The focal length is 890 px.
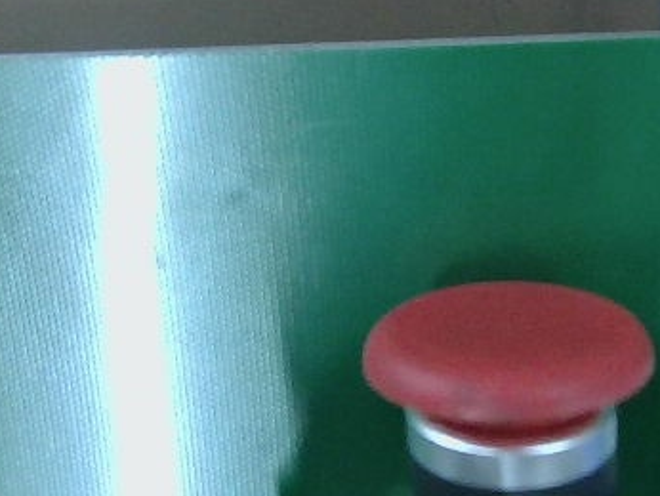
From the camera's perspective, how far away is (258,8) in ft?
0.682

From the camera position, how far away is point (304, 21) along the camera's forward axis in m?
0.206

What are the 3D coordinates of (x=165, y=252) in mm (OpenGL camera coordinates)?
(-27, -1, -151)

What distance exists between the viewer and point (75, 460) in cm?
16.3

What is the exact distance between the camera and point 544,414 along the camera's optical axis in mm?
113

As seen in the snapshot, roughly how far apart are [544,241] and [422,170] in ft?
0.073

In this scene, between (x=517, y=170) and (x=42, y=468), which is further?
(x=42, y=468)

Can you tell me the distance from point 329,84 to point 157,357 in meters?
0.055

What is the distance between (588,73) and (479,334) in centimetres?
4.3

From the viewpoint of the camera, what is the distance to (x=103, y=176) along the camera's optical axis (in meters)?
0.150

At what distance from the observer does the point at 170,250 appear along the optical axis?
0.151 m

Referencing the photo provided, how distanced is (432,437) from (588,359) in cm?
2.4

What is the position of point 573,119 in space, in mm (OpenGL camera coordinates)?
(37, 20, -132)

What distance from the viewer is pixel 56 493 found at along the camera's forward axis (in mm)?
165

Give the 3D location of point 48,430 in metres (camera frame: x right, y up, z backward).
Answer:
(-0.049, -0.032, -0.163)

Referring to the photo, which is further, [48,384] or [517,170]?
[48,384]

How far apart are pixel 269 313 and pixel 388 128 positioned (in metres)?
0.037

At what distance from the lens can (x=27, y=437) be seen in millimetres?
164

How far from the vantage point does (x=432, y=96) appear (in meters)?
0.136

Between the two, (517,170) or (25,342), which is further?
(25,342)
